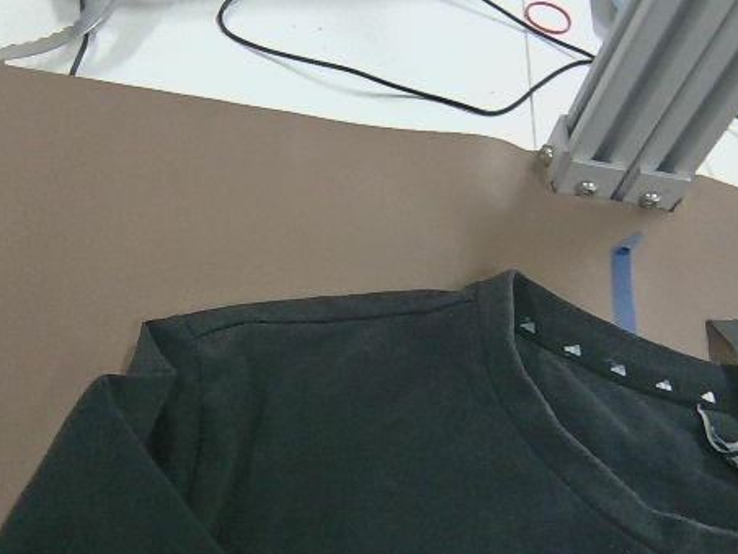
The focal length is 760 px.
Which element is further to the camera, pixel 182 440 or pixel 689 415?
pixel 689 415

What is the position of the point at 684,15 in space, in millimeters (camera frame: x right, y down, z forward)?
(123, -102, 299)

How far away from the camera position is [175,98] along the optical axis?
1.230 feet

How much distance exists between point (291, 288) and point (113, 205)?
0.085 meters

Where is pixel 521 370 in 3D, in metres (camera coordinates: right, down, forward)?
(0.060, 0.036, 0.294)

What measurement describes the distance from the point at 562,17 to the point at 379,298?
0.444 meters

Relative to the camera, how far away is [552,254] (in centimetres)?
35.2

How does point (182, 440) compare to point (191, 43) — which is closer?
point (182, 440)

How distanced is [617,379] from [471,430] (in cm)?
7.1

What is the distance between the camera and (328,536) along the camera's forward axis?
0.257 metres

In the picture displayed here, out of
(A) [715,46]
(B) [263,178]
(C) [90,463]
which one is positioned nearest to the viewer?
(C) [90,463]

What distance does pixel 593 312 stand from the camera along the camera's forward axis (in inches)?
13.26

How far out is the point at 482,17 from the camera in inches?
25.32

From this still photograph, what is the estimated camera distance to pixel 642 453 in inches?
11.57

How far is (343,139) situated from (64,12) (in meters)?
0.303

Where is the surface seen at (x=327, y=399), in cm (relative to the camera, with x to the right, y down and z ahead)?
(-1.6, 4.7, 28.7)

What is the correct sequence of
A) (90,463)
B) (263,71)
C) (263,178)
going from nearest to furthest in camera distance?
1. (90,463)
2. (263,178)
3. (263,71)

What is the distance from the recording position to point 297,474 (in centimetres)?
26.8

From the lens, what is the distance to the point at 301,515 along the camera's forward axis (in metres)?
0.259

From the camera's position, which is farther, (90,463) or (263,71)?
(263,71)

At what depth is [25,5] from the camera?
559 mm

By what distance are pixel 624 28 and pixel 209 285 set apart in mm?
199

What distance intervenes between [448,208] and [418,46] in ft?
0.944
